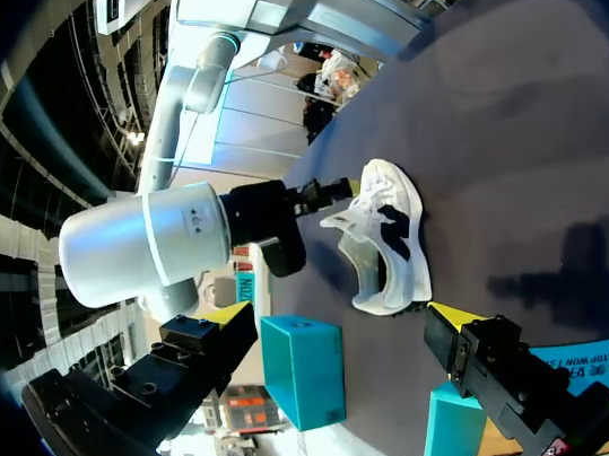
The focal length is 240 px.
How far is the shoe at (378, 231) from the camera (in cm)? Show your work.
Actual size ≈ 21.2 cm
Opposite edges: (360, 186), (408, 305)
Size in pixels = √((408 - 360)² + (305 - 186)²) = 128 px
Depth = focal length × actual size / size in pixels = 240 × 21.2 / 128 = 39.8 cm
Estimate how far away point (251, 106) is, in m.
2.503
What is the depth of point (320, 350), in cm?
53.1
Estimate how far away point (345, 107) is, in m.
0.687
